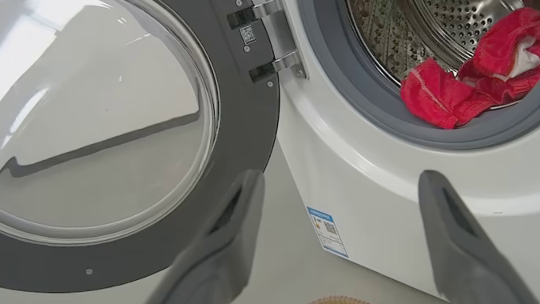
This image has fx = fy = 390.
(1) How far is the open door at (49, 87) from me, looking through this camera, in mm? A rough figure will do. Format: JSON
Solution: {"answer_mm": 421}
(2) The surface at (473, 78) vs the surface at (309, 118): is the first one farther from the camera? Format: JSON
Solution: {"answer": false}
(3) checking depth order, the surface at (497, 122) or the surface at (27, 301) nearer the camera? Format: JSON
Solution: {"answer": "surface at (497, 122)"}
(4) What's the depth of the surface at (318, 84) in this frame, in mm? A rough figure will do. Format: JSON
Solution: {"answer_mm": 525}
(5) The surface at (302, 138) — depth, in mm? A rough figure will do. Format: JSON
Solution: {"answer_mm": 592}
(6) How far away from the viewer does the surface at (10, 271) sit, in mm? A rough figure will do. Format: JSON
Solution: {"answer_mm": 462}
